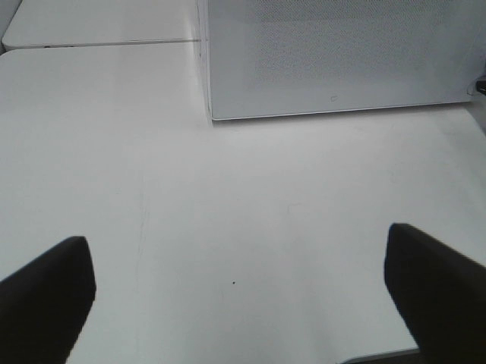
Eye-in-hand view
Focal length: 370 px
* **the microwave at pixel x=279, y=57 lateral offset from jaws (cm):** 5.3 to the right
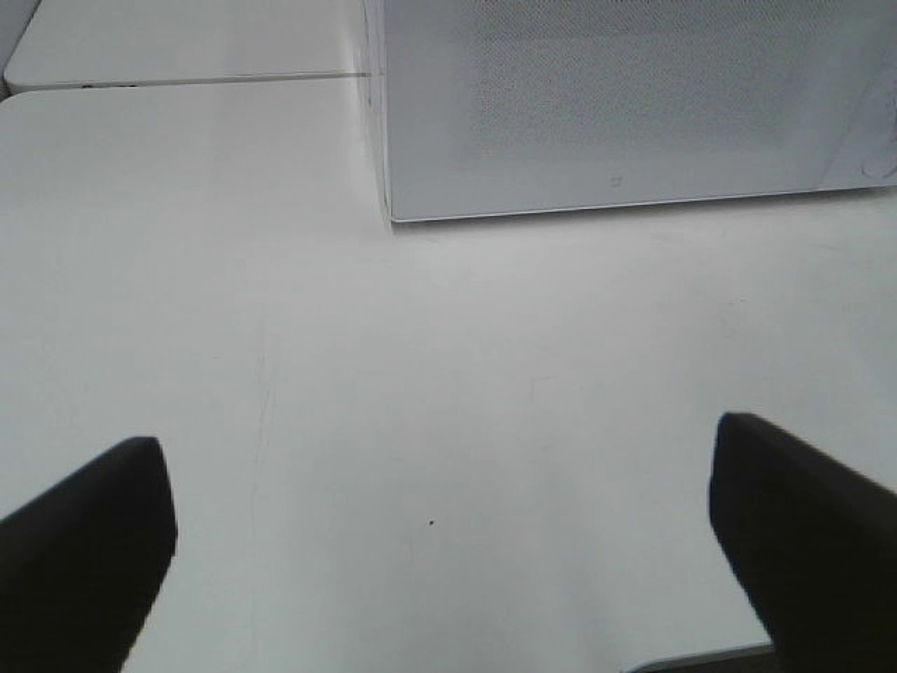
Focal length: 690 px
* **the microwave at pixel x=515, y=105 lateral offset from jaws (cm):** 5.3 to the right
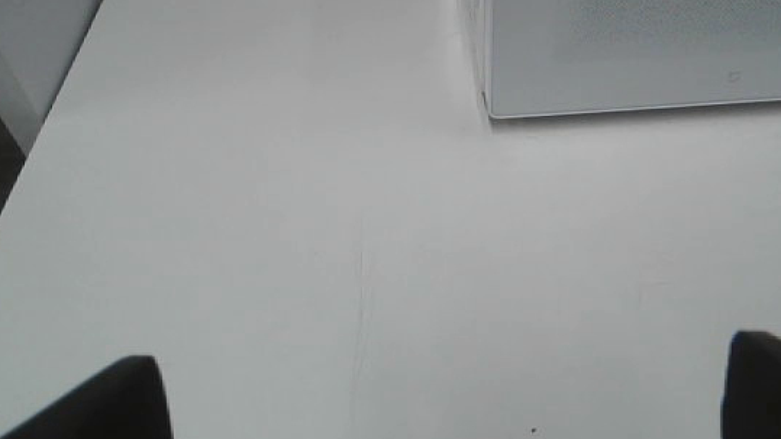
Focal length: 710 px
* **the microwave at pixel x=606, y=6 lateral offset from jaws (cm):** 10.6 to the right
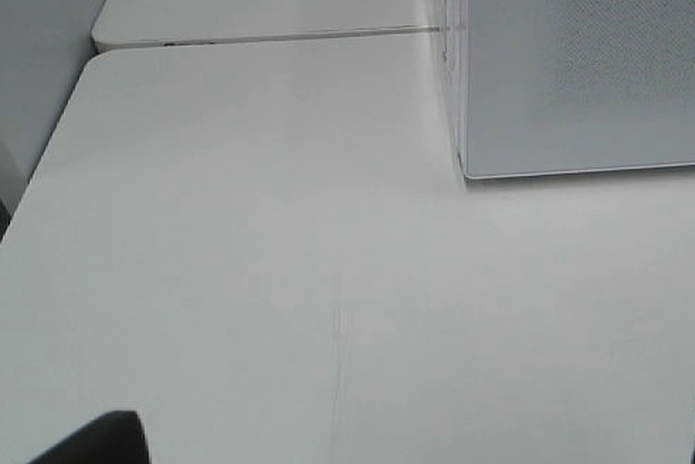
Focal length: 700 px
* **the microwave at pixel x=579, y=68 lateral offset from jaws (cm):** 10.5 to the right
